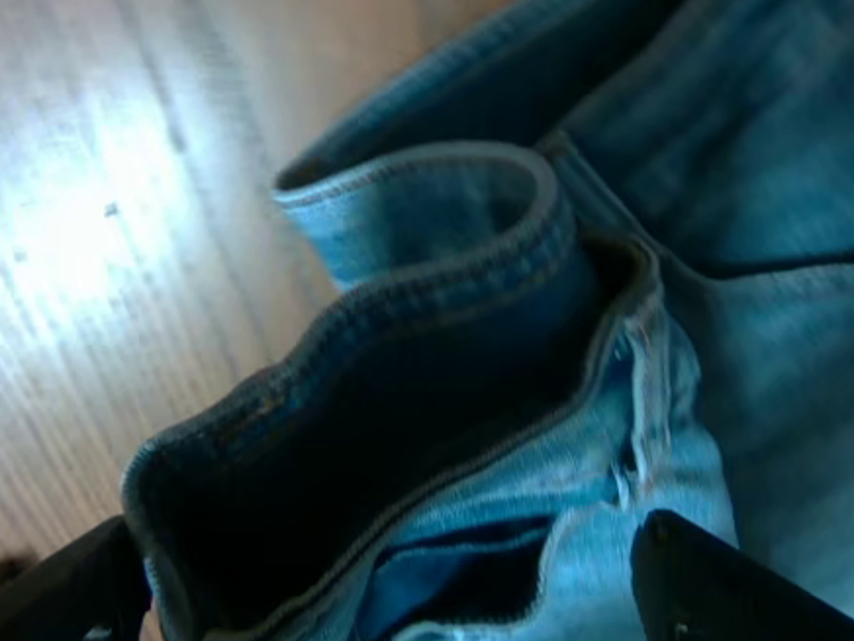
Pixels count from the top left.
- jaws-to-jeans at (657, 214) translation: 8 cm to the right / 2 cm up / 11 cm forward
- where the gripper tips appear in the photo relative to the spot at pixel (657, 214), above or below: below
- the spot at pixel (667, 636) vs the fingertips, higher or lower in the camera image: lower
